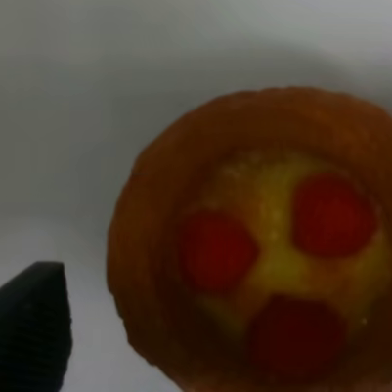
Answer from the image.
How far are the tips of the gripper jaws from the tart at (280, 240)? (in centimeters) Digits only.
1.5
